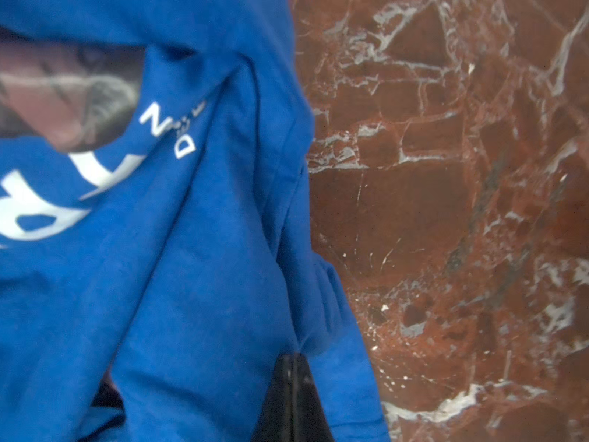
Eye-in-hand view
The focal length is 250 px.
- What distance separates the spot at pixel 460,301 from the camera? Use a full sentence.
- Relative to the camera, the spot at pixel 460,301 sits at a depth of 17.2 cm.
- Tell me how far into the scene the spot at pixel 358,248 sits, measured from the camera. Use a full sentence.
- The spot at pixel 358,248 is at a depth of 15.7 cm.
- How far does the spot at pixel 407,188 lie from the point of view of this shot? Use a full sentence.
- The spot at pixel 407,188 has a depth from the camera of 16.3 cm.
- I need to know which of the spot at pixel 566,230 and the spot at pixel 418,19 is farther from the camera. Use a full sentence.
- For the spot at pixel 566,230 versus the spot at pixel 418,19, the deeper object is the spot at pixel 566,230.
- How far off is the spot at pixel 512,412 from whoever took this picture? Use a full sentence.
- In camera coordinates, the spot at pixel 512,412 has a depth of 18.2 cm.
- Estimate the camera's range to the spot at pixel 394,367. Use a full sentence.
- From the lens, the spot at pixel 394,367 is about 16.4 cm away.
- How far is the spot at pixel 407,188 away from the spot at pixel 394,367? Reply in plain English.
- Straight-line distance, the spot at pixel 407,188 to the spot at pixel 394,367: 11.0 cm.
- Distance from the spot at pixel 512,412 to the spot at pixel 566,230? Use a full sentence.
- A string stretched from the spot at pixel 566,230 to the spot at pixel 512,412 would measure 13.0 cm.
